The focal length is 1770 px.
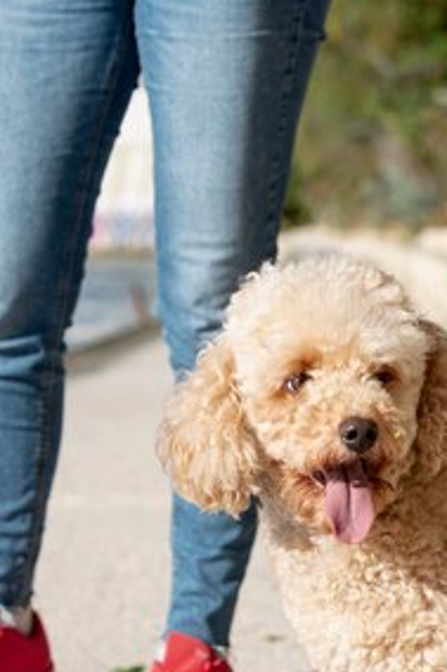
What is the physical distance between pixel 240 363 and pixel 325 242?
62.7 feet

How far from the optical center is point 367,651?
2735mm

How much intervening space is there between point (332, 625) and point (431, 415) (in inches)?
14.7

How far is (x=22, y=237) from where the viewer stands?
11.4ft

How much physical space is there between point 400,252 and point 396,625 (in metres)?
12.1

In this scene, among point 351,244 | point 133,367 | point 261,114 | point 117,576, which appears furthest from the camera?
point 351,244

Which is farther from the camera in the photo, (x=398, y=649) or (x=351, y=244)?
(x=351, y=244)

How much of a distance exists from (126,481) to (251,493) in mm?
4252

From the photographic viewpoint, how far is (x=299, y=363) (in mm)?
2719

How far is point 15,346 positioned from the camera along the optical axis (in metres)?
3.59

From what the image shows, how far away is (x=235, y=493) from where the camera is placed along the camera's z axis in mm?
2792

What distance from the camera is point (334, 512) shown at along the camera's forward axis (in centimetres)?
267

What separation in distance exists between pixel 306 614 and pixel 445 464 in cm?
34

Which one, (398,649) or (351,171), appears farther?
(351,171)

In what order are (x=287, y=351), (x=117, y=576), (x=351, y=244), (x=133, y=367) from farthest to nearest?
1. (x=351, y=244)
2. (x=133, y=367)
3. (x=117, y=576)
4. (x=287, y=351)

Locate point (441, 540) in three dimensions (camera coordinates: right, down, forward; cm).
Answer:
(34, 32, 274)

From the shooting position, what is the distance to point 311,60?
11.4ft

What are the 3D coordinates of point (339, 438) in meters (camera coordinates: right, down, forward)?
(0.17, 0.15, 2.63)

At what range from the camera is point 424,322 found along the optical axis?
2778 mm

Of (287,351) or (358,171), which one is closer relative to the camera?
(287,351)

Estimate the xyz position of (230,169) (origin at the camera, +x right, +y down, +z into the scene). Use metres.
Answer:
(0.01, -0.31, 3.30)

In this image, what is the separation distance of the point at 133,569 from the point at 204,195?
227 cm

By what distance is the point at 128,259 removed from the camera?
160 feet
